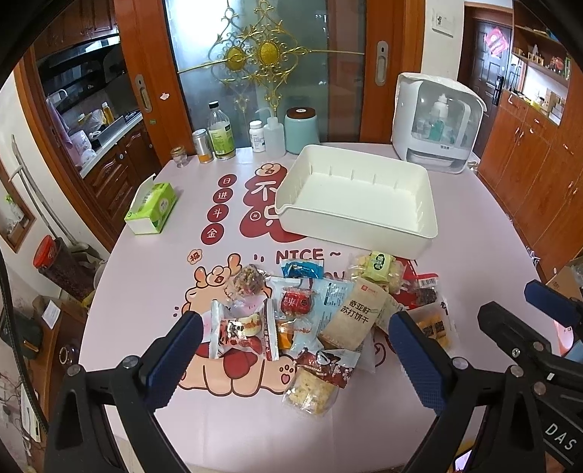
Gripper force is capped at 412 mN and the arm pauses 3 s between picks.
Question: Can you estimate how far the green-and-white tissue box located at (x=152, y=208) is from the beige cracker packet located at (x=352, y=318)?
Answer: 493 millimetres

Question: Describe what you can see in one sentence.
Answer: Black gripper arms reach over a pale table with a cartoon bear design, scattered wrapped snacks, an empty white bin, a tissue box, a few bottles and a white appliance, with wooden doors and cabinets around it.

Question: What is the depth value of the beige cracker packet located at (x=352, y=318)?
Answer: 314 millimetres

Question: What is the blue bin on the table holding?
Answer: The bin on the table is white, not blue, and it looks empty.

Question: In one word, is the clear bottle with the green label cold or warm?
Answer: Unknown

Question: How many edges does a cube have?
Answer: A cube has 12 edges.

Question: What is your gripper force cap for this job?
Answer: The gripper force is capped at 412 mN.

